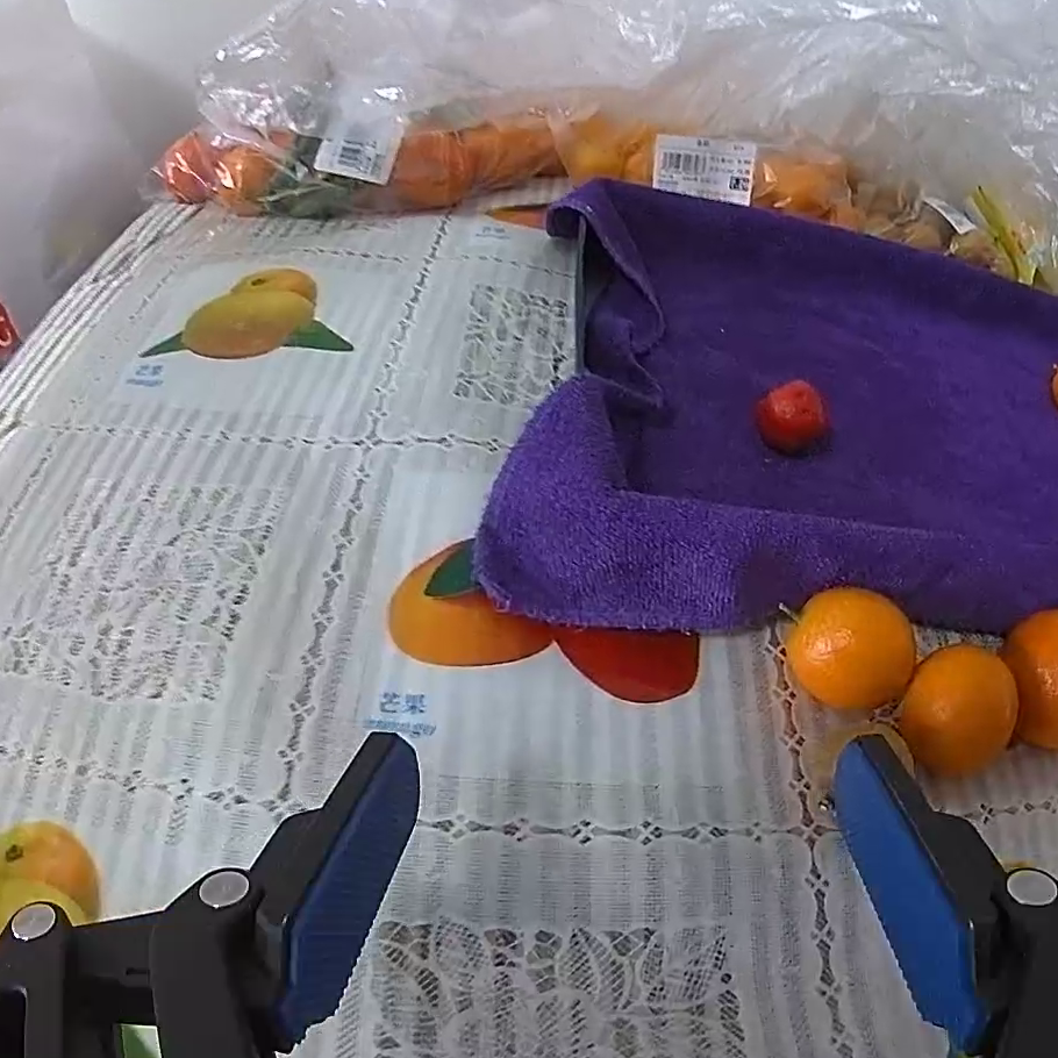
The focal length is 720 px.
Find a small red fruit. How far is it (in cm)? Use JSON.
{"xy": [791, 420], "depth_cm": 22.5}
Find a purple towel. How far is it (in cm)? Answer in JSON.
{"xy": [642, 504], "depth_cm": 16.3}
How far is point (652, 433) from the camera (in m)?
0.231
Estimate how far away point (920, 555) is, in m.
0.177
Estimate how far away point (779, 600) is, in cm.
17.7
